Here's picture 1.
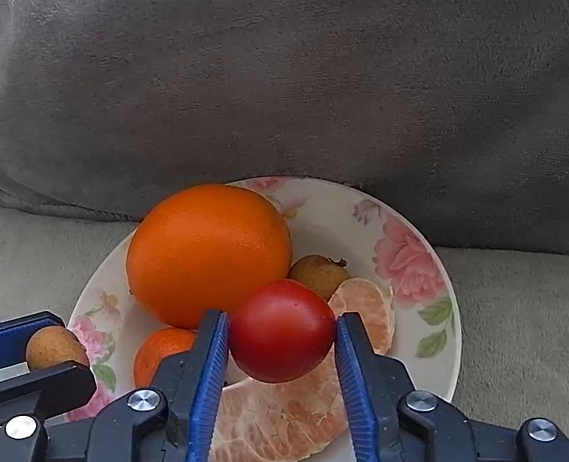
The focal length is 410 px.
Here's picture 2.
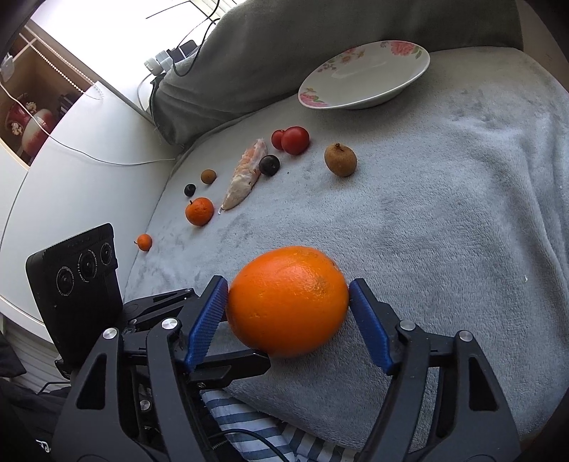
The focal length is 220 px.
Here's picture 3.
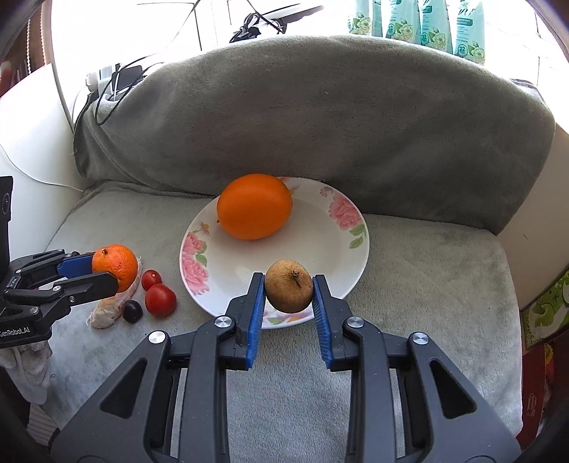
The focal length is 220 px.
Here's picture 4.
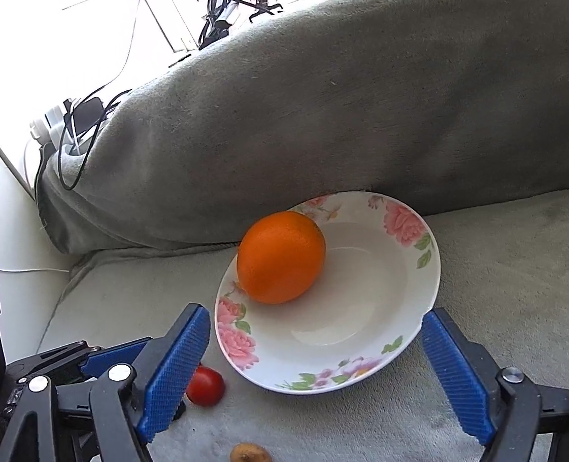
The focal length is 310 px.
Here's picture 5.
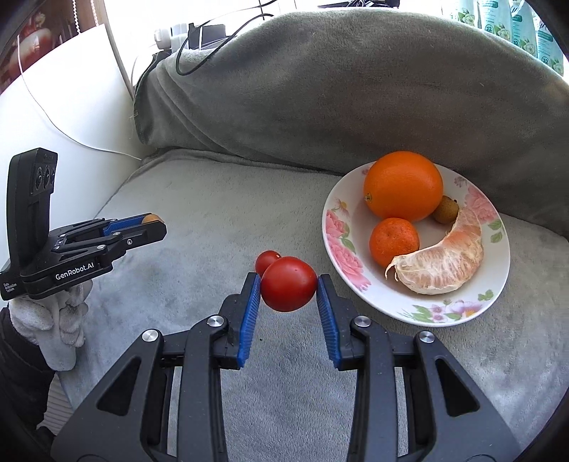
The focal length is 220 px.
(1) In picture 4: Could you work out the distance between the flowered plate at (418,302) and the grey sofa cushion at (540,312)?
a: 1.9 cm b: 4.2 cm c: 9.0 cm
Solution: c
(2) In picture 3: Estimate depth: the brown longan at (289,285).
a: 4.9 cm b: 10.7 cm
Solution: b
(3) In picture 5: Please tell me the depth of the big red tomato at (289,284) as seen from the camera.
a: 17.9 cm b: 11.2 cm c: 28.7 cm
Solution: b
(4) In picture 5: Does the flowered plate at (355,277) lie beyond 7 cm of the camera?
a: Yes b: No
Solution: a
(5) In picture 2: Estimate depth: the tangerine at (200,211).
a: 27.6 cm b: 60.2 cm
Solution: a
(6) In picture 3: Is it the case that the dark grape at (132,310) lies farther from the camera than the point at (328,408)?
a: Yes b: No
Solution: a
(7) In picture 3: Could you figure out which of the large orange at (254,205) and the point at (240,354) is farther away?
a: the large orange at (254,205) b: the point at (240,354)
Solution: a
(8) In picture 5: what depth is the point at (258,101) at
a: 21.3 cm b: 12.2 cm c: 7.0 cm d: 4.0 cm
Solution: a
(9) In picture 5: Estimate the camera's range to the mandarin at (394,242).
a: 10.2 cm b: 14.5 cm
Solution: b
